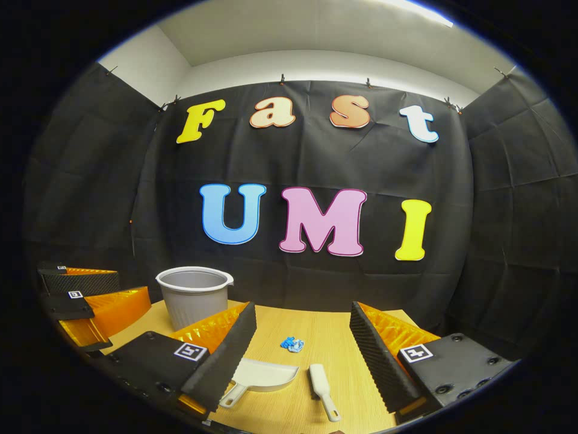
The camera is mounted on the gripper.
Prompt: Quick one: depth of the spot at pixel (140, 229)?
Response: That's 86.9 cm.

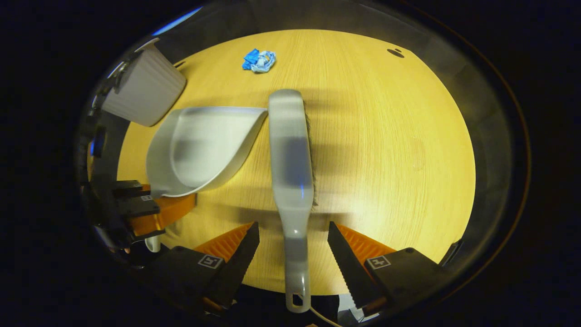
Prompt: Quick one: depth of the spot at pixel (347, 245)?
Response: That's 9.3 cm.

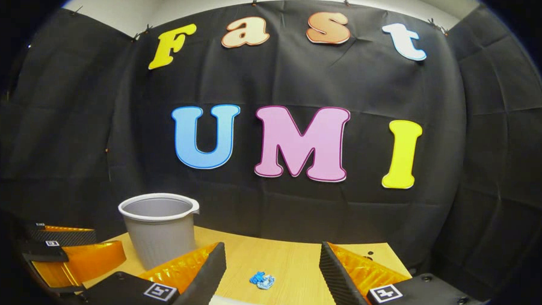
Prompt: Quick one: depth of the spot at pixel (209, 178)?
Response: That's 75.9 cm.

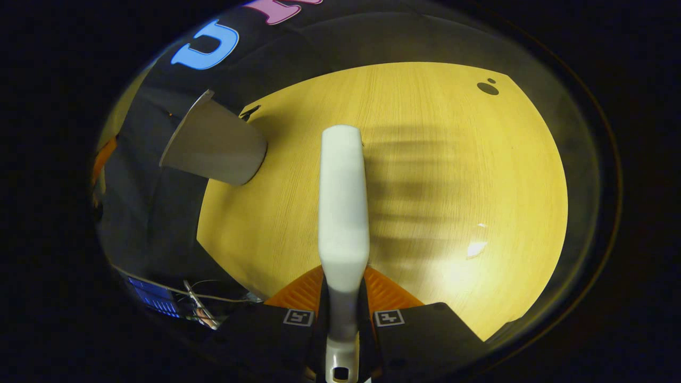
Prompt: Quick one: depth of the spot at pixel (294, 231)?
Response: That's 28.7 cm.

